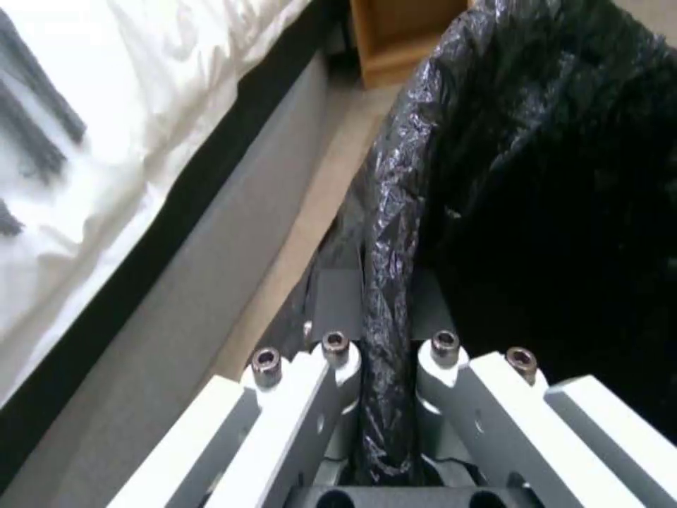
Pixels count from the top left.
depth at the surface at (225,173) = 69.6 cm.
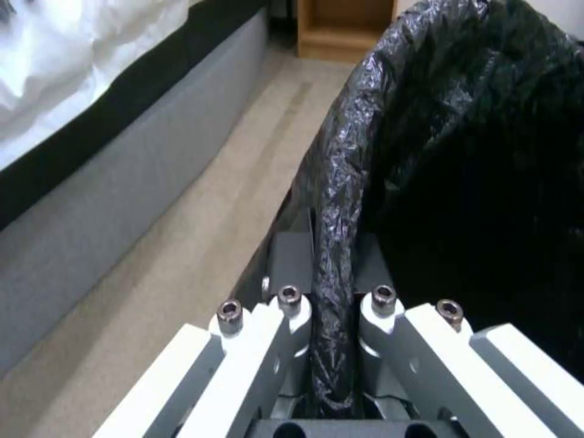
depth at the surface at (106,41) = 43.8 cm.
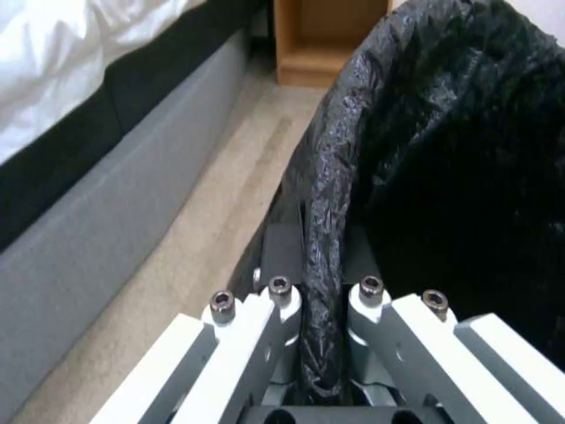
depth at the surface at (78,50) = 40.5 cm.
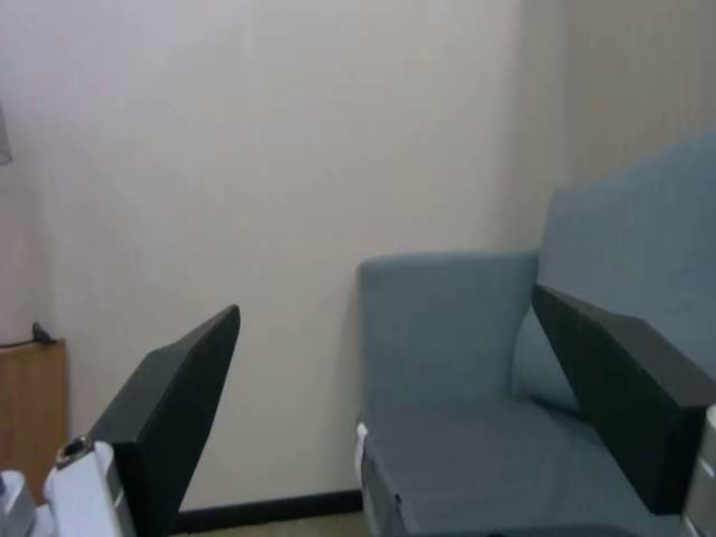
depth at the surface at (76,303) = 103.8 cm.
